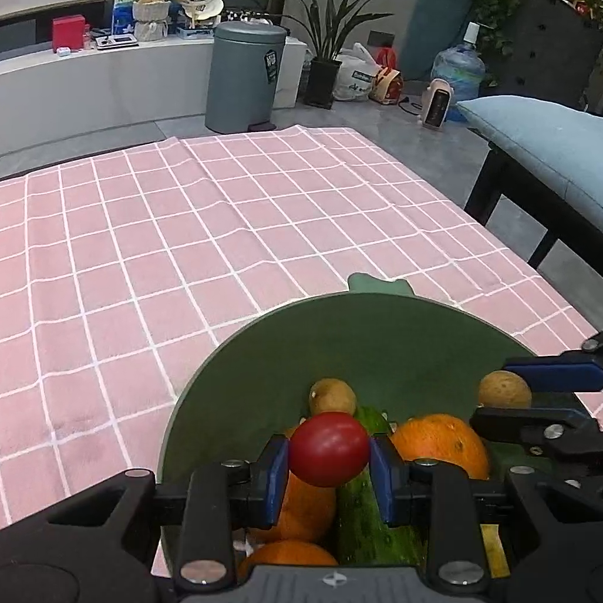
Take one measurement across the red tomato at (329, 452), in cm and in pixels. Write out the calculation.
True size ≈ 2.9 cm
Endpoints: (329, 412), (329, 487)
Apparent size = 487 − 412 = 75 px
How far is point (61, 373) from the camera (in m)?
0.232
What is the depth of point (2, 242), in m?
0.292
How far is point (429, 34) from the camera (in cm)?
198.5
